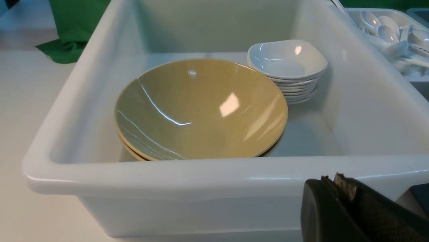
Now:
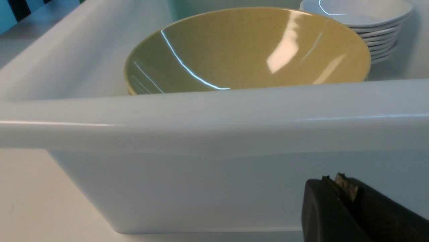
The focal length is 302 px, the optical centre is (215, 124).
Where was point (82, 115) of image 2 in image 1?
[107, 177]
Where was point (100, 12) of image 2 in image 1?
[93, 71]
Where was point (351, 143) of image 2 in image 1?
[258, 192]
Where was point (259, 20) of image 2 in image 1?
[215, 70]
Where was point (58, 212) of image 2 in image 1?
[61, 224]
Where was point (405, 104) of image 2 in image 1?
[285, 172]
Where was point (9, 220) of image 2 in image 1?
[21, 232]
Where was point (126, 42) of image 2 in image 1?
[110, 87]
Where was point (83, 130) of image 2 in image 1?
[109, 187]
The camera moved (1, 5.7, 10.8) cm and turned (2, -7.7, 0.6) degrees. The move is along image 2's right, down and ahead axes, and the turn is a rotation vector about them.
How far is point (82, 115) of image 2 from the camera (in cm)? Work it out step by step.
Same point in image 1: (107, 177)
Lens distortion: small
Corrected for the turn = (107, 177) rotated by (-2, 7.7, -0.6) degrees = (151, 187)
Shift in y = 187 - 115 = 72 px
Pixels from centre = 187 - 124 = 63 px
Depth = (focal length · move down - pixels from centre · move ahead) / shift = (302 · 5.7 - 63 · 10.8) / 72 = (1721.4 - 680.4) / 72 = 1041 / 72 = 14.5 cm
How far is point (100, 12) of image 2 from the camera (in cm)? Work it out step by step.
Same point in image 1: (93, 71)
Lens distortion: small
Corrected for the turn = (93, 71) rotated by (-2, 7.7, -0.6) degrees = (138, 85)
Shift in y = 85 - 12 = 73 px
Pixels from centre = 85 - 124 = -39 px
Depth = (focal length · move down - pixels from centre · move ahead) / shift = (302 · 5.7 - (-39) · 10.8) / 73 = (1721.4 - (-421.2)) / 73 = 2142.6 / 73 = 29.4 cm
